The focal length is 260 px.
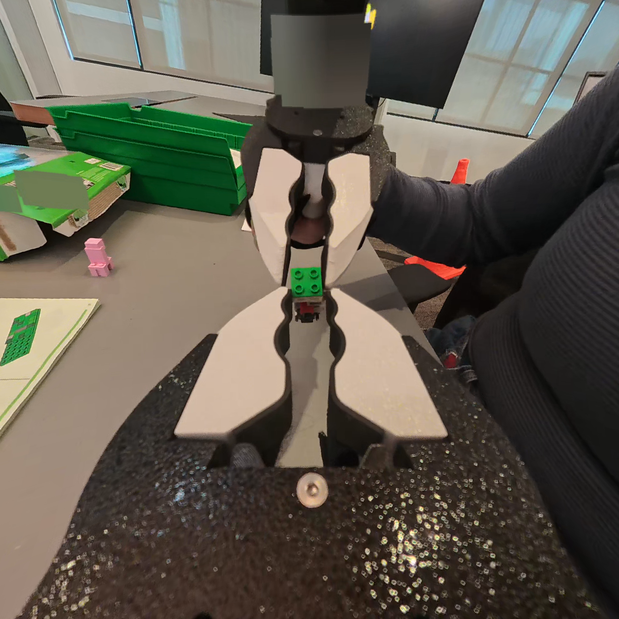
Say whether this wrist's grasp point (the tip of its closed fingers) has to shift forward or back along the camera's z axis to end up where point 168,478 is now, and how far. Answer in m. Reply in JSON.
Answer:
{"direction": "back", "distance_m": 0.089}

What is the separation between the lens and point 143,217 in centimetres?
44.2

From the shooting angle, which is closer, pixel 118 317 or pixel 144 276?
pixel 118 317

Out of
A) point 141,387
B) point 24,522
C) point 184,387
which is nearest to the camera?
point 184,387

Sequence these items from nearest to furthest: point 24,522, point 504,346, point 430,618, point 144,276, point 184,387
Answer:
1. point 430,618
2. point 184,387
3. point 24,522
4. point 504,346
5. point 144,276

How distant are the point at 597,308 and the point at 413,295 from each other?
0.305 metres

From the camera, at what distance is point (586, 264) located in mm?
175

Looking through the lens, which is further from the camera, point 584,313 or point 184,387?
point 584,313

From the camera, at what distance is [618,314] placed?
0.152 metres

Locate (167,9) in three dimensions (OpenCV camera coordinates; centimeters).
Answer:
(-150.1, -317.0, 274.4)

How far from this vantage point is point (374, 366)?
8.2cm

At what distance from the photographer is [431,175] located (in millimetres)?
3763

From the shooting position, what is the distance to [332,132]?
16.8cm

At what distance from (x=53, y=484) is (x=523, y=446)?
1.083 ft

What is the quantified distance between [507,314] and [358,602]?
0.996ft

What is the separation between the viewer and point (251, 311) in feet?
0.354

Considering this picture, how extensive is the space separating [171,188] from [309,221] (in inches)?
14.90

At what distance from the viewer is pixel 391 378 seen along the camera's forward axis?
0.078 metres

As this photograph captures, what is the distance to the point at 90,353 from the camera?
0.232 m

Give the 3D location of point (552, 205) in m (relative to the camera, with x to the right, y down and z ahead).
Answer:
(0.235, -0.101, 0.252)

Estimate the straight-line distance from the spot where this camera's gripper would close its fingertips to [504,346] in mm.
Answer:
219

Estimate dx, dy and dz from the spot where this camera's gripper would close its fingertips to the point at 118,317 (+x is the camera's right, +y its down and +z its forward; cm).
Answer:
(-19.7, 1.7, 12.4)

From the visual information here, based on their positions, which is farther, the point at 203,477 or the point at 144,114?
the point at 144,114

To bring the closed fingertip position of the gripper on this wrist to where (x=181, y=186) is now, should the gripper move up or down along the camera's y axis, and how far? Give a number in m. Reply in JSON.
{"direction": "up", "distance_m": 0.210}

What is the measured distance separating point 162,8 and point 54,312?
4232 mm

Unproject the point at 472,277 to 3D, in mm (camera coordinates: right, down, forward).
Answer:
(350, -69, 556)

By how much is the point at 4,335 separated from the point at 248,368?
11.57 inches
